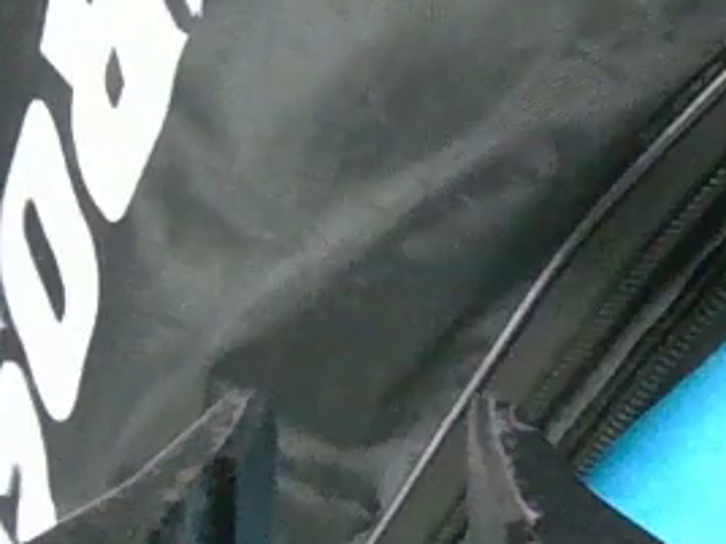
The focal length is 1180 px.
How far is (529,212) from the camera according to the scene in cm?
16.1

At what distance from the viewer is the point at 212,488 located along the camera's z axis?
0.111m

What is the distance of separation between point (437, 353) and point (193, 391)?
0.047m

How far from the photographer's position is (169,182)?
7.80 inches

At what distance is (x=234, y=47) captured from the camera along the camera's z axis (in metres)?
0.182

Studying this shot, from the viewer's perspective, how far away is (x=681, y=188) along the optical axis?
151 mm

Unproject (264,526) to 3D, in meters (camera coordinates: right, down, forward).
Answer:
(-0.012, 0.032, 0.150)

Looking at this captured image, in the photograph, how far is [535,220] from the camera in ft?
0.531

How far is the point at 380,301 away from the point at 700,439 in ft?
0.183

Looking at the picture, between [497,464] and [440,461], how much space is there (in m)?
0.077

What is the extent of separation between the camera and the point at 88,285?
221 mm

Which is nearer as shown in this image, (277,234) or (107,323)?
(277,234)

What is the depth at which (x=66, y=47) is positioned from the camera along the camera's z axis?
0.719 feet

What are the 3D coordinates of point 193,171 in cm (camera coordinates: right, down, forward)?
(-2.7, -1.6, 19.3)

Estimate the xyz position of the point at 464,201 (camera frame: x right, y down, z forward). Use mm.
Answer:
(14, -10, 165)

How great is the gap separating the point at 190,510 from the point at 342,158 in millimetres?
80

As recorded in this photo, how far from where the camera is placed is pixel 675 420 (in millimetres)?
187

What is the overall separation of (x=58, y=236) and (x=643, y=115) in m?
0.125

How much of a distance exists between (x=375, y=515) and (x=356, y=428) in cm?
1.7

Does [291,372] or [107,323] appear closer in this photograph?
[291,372]
